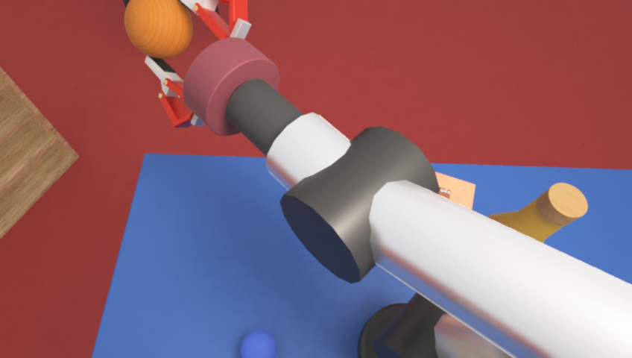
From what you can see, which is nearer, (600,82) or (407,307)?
(407,307)

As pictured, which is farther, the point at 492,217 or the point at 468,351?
the point at 492,217

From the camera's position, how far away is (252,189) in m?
0.54

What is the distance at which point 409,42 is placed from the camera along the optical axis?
2.00 metres

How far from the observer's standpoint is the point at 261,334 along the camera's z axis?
41.3 cm

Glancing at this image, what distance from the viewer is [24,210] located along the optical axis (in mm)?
1399

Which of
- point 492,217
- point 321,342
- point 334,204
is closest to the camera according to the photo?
point 334,204

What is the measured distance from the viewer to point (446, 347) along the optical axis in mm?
281

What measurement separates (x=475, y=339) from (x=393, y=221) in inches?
4.45

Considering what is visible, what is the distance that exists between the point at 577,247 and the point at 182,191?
21.91 inches

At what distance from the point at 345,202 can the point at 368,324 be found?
249 mm

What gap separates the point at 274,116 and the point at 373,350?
283mm

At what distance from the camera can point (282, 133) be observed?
0.893 feet

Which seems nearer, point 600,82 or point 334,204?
point 334,204

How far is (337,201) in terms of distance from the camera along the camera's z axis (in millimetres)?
234

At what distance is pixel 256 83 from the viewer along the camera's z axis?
0.993ft

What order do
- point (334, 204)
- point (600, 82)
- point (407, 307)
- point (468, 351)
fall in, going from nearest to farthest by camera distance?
point (334, 204) < point (468, 351) < point (407, 307) < point (600, 82)

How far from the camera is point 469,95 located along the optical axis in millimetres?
1847

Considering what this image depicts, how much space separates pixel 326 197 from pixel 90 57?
6.567 ft

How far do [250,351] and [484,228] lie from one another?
29.9 centimetres

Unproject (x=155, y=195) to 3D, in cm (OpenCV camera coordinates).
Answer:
(-22.3, 2.3, 52.4)

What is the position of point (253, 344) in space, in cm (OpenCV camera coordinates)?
(-6.7, 17.7, 40.4)

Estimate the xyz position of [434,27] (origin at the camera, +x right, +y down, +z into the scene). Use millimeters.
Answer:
(649, -829, 2076)
